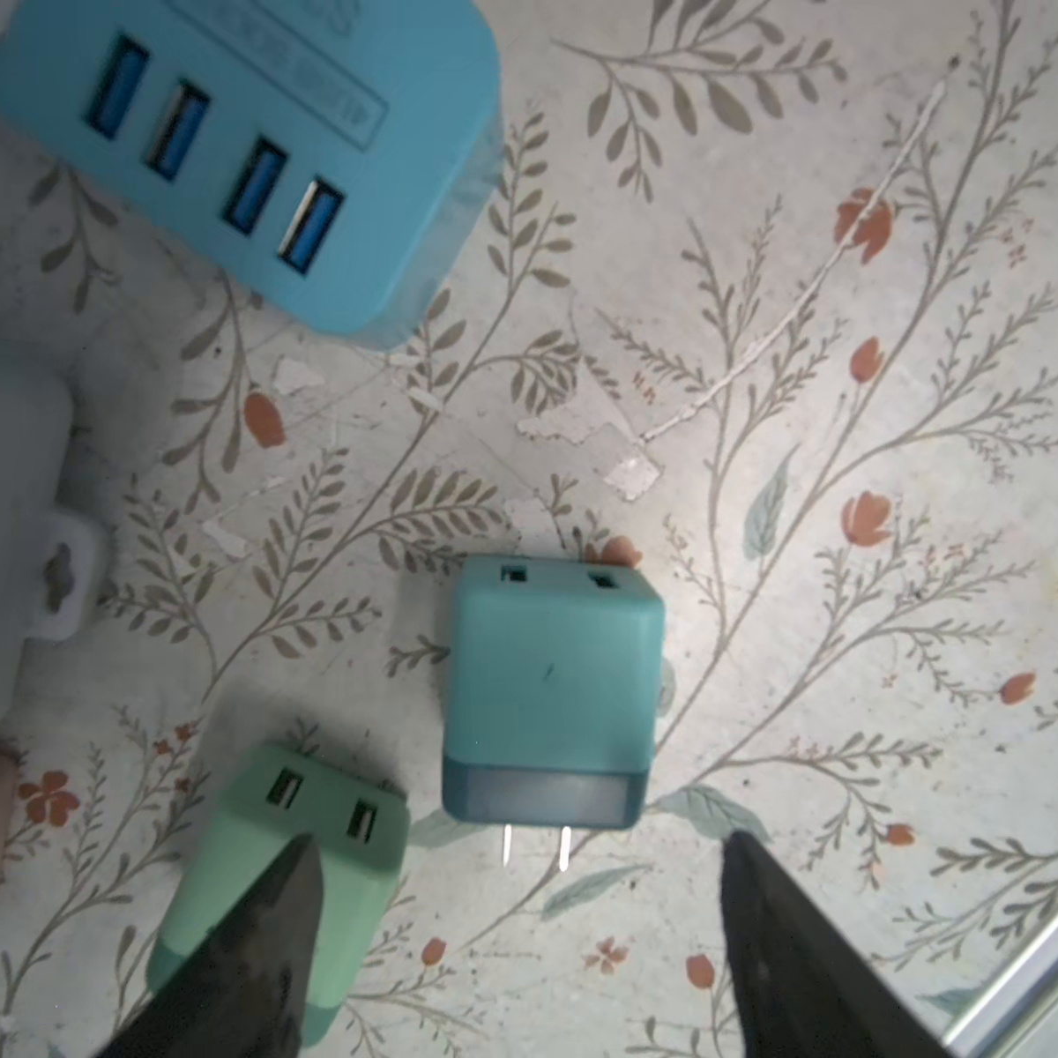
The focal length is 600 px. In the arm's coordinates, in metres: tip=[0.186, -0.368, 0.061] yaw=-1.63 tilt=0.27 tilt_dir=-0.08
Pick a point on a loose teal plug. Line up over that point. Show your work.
Loose teal plug: pixel (551, 688)
Spot straight below the gripper: (513, 789)
Gap right in the picture ~ 0.007 m
Gap up in the picture ~ 0.019 m
Picture right, in the arm's axes = (cos(yaw), sin(yaw)) = (cos(-1.63), sin(-1.63)) = (-0.059, -0.998)
Picture up, in the arm's axes = (-sin(yaw), cos(yaw)) = (0.998, -0.059)
Move = gap right * picture right + gap up * picture up = 0.007 * (-0.059, -0.998) + 0.019 * (0.998, -0.059) = (0.019, -0.008) m
Target = tip + move = (0.186, -0.368) + (0.019, -0.008) = (0.205, -0.376) m
Length of the move = sqrt(0.019**2 + (-0.008)**2) = 0.021 m
Lined up before moving (within 0.02 m)? 0.021 >= 0.02, so no
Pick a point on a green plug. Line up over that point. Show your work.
Green plug: pixel (313, 805)
Spot straight below the gripper: (513, 789)
Gap right in the picture ~ -0.043 m
Gap up in the picture ~ -0.011 m
Picture right, in the arm's axes = (cos(yaw), sin(yaw)) = (cos(-1.63), sin(-1.63)) = (-0.059, -0.998)
Picture up, in the arm's axes = (-sin(yaw), cos(yaw)) = (0.998, -0.059)
Move = gap right * picture right + gap up * picture up = -0.043 * (-0.059, -0.998) + (-0.011) * (0.998, -0.059) = (-0.008, 0.044) m
Target = tip + move = (0.186, -0.368) + (-0.008, 0.044) = (0.178, -0.324) m
Length of the move = sqrt((-0.008)**2 + 0.044**2) = 0.045 m
Lined up before moving (within 0.02 m)? 0.045 >= 0.02, so no
